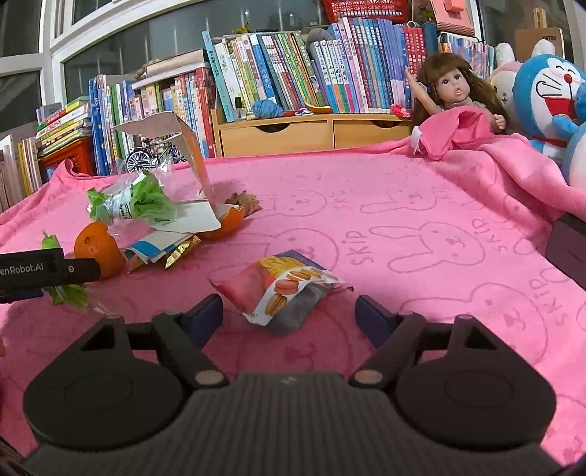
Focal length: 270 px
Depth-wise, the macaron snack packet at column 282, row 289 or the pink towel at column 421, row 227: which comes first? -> The macaron snack packet
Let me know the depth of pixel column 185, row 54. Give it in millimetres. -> 513 millimetres
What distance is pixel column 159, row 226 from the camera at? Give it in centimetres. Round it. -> 23 centimetres
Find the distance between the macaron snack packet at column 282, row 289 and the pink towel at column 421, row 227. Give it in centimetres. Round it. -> 16 centimetres
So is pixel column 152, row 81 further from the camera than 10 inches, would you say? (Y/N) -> Y
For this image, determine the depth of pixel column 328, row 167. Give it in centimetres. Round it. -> 44 centimetres
